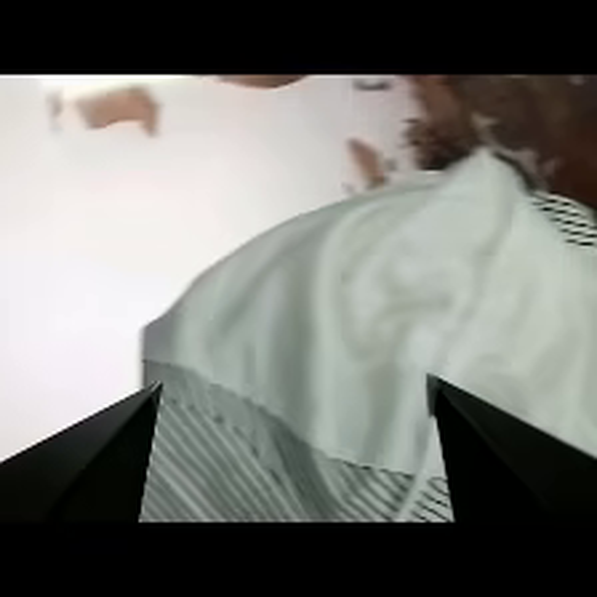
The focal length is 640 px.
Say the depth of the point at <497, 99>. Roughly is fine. It's roughly 434 mm from the lens.
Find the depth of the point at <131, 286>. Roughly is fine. About 380 mm.
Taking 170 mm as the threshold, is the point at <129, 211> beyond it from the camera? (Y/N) Y.
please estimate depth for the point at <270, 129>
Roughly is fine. Looks like 403 mm.
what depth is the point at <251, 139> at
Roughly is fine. About 400 mm from the camera.
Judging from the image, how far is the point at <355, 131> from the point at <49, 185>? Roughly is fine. 193 mm or so.
